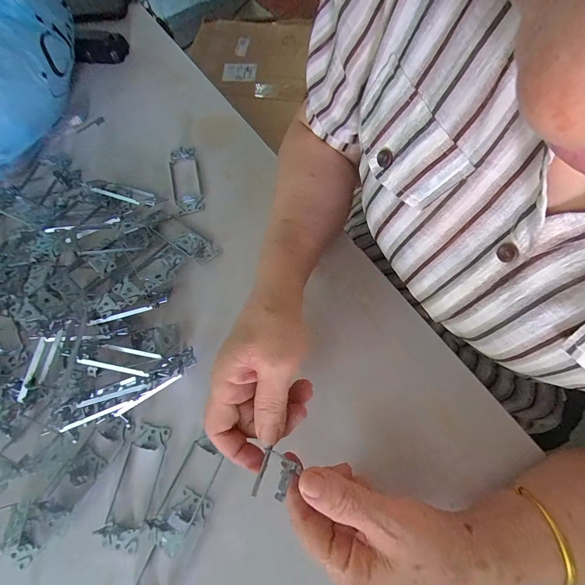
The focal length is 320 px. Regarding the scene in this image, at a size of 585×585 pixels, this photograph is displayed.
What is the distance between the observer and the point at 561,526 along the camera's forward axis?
231 millimetres

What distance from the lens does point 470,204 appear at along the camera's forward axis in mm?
228

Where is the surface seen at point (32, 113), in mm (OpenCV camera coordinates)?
(-338, -233, 422)

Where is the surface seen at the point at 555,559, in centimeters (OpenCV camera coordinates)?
(17.8, 18.1, 21.9)

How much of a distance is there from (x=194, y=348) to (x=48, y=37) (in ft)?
1.458

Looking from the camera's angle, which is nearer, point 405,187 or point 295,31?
point 405,187

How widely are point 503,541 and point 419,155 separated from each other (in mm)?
273

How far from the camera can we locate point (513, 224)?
21.1 centimetres

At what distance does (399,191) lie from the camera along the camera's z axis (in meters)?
0.249

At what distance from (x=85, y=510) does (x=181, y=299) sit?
8.49 inches

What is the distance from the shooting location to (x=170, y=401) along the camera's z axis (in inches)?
13.09

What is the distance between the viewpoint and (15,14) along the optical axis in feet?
1.267

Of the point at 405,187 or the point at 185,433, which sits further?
the point at 185,433

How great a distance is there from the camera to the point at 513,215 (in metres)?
0.209

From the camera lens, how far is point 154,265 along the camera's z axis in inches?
14.81

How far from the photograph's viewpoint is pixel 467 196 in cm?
22.7

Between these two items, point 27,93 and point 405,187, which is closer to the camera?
point 405,187

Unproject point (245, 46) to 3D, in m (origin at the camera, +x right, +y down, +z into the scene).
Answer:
(-0.152, -0.799, 1.053)

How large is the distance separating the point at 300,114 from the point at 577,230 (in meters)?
0.288

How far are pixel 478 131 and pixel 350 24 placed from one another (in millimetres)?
131

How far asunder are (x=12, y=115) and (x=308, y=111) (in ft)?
1.218

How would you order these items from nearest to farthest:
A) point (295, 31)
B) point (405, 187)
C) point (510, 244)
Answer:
point (510, 244)
point (405, 187)
point (295, 31)

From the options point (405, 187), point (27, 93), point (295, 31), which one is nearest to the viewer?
point (405, 187)
